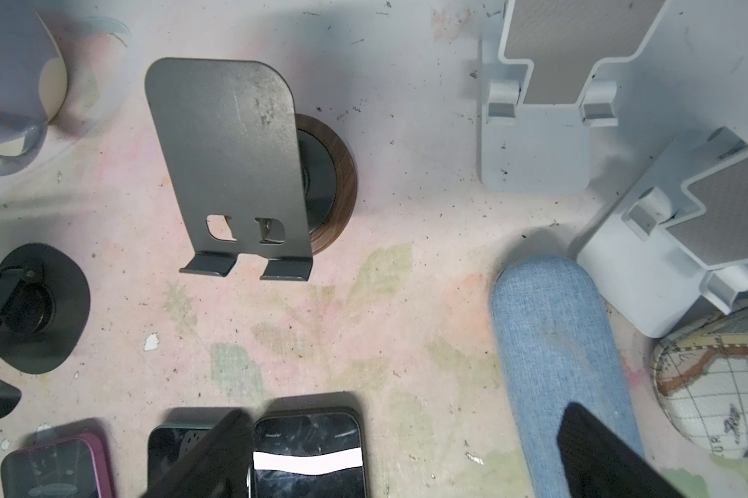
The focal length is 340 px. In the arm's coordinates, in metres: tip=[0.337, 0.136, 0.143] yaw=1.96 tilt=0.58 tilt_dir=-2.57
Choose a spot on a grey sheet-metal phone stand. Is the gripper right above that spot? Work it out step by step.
Grey sheet-metal phone stand: pixel (220, 104)
Going straight down, the gripper lands at: (420, 332)
Offset right in the image ≈ -0.082 m
Offset up in the image ≈ 0.107 m
Image right, in the arm's axes = (cos(yaw), sin(yaw)) = (cos(1.96), sin(1.96)) = (-0.379, 0.925)
Image up, in the arm's axes = (-sin(yaw), cos(yaw)) = (-0.925, -0.379)
Move = offset right × image right + offset up × image up = -0.082 × (-0.379, 0.925) + 0.107 × (-0.925, -0.379) = (-0.068, -0.116) m
Goal = tip + move = (0.337, 0.136) + (-0.068, -0.116) = (0.269, 0.020) m
Length of the move = √((-0.068)² + (-0.116)²) = 0.134 m
Lined up (within 0.02 m)? 0.134 ≥ 0.02, so no
